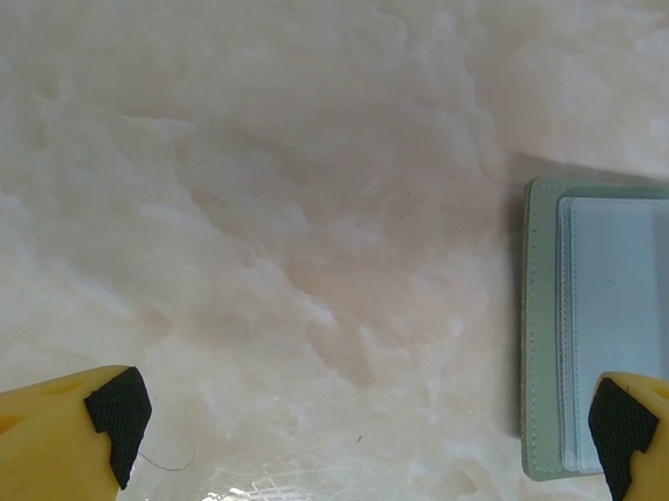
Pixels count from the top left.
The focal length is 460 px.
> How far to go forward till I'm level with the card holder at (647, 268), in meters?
Approximately 0.072 m.
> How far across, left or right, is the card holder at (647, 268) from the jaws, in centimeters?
For the card holder at (647, 268): 10.1 cm right.
